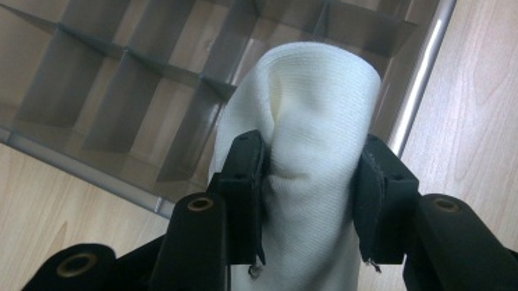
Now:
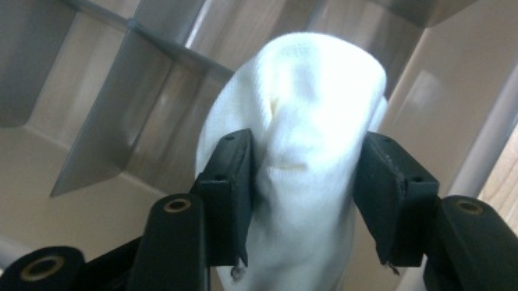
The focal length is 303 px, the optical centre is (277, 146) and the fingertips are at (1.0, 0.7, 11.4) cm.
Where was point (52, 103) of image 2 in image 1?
[145, 138]
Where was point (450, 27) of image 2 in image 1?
[404, 53]
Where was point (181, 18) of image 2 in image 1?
[227, 70]
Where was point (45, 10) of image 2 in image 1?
[143, 78]
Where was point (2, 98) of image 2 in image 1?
[118, 134]
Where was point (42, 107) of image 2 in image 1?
[139, 141]
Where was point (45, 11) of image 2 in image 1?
[143, 79]
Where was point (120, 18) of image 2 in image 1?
[192, 73]
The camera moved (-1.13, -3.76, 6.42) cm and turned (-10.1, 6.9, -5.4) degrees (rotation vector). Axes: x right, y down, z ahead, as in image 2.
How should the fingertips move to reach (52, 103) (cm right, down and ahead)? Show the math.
In image 1: (145, 138)
Lens distortion: small
Corrected for the turn = (145, 138) rotated by (10.1, -6.9, 5.4) degrees = (99, 66)
Shift in x = 99 - 52 = 47 px
Pixels from centre = 99 - 277 = -178 px
Depth = (focal length * move right - pixels from centre * move ahead) / shift = (303 * (-1.13) - (-178) * 6.42) / 47 = (-342.39 - (-1142.76)) / 47 = 800.37 / 47 = 17.0 cm
Right of the camera ~ -12.8 cm
Down from the camera ~ -2.4 cm
From the fingertips = (right, down, depth) - fingertips = (-12.8, -2.4, 17.0) - (1.0, 0.7, 11.4) = (-13.8, -3.1, 5.6) cm
Would closing now pinch that exact spot? no
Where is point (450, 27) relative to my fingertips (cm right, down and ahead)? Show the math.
In image 1: (404, 53)
Lens distortion: small
Corrected for the turn = (404, 53) rotated by (10.1, -6.9, 5.4) degrees = (381, 8)
Shift in x = 381 - 450 = -69 px
Pixels from centre = 381 - 277 = 104 px
Depth = (focal length * move right - pixels from centre * move ahead) / shift = (303 * (-1.13) - 104 * 6.42) / (-69) = (-342.39 - 667.68) / (-69) = -1010.07 / (-69) = 14.6 cm
Right of the camera = (x - centre x) * depth / focal length = (450 - 277) * 14.6 / 303 = 8.3 cm
Down from the camera = (y - centre y) * depth / focal length = (27 - 146) * 14.6 / 303 = -5.7 cm
From the fingertips = (right, down, depth) - fingertips = (8.3, -5.7, 14.6) - (1.0, 0.7, 11.4) = (7.3, -6.4, 3.2) cm
Would closing now pinch that exact spot? no
